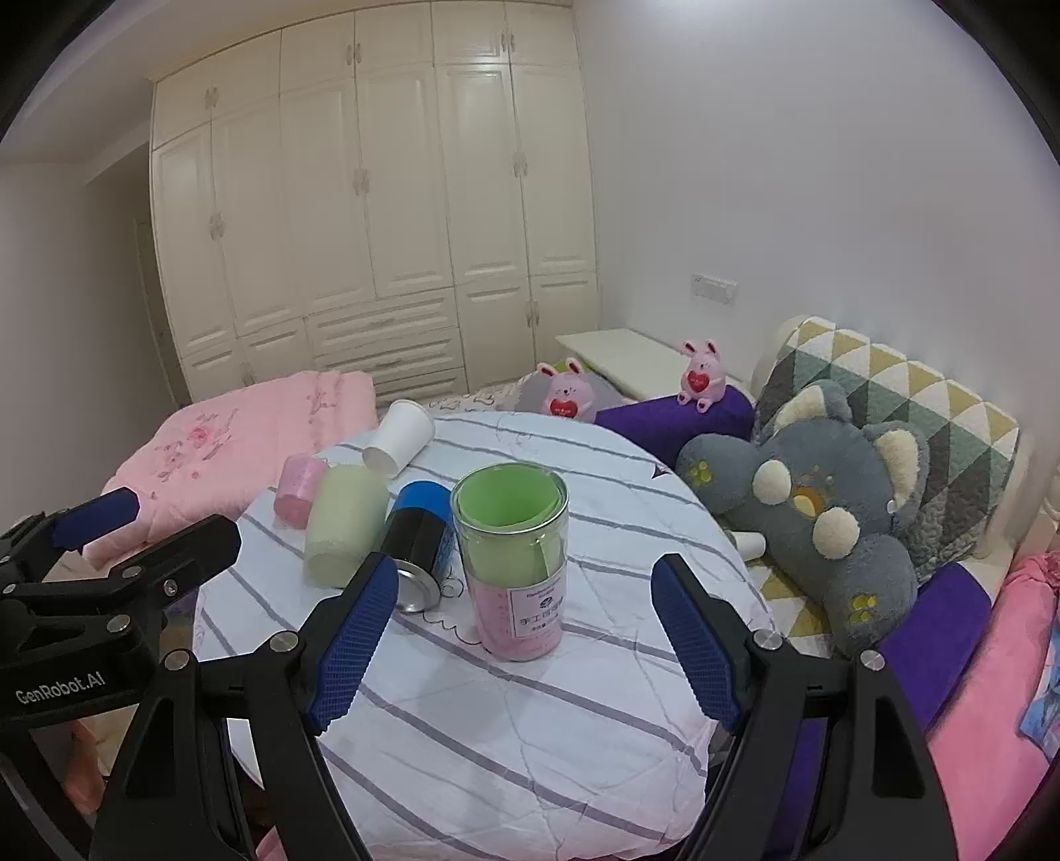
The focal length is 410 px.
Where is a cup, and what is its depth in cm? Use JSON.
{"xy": [406, 428], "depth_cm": 49.8}
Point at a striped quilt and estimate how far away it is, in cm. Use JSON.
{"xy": [580, 752], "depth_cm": 20.4}
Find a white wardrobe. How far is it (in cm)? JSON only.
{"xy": [370, 187], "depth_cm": 157.6}
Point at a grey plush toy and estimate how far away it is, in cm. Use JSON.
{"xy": [829, 491], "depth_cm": 59.2}
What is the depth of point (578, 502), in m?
0.426
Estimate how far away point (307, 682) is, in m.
0.063
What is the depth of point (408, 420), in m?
0.503
